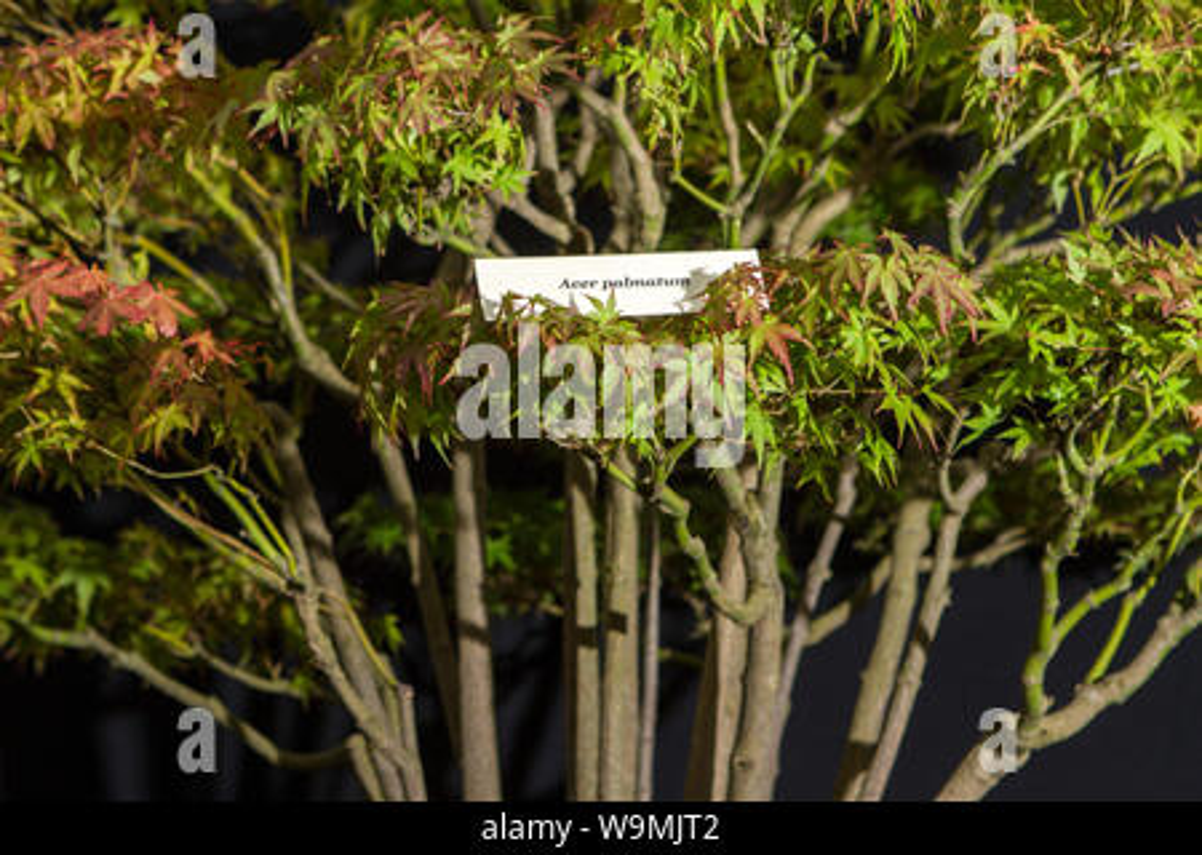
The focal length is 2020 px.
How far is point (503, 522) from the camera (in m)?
0.886
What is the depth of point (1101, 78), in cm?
66.4
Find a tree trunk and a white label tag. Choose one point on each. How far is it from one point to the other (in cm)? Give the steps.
Tree trunk: at (474, 631), depth ≈ 80.6 cm
White label tag: at (610, 279), depth ≈ 61.1 cm
Gap in the image plane ≈ 13.8 cm
Depth gap = 80.6 - 61.1 = 19.5 cm
Total distance = sqrt(gap in the image plane^2 + depth gap^2) = sqrt(13.8^2 + 19.5^2) = 23.9 cm
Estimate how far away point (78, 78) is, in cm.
67.8
